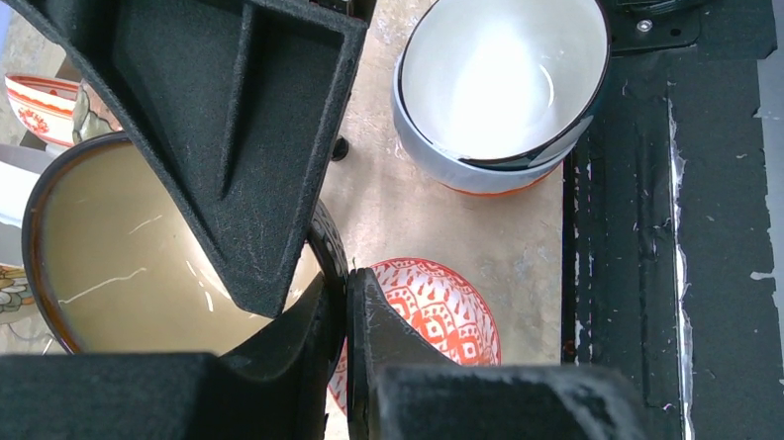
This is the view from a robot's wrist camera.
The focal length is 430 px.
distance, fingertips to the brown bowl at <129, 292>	83 millimeters
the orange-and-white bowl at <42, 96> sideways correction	left by 234 millimeters
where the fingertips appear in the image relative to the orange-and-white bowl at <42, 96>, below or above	below
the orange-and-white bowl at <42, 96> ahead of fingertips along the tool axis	188 millimeters
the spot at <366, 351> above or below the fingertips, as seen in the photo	below
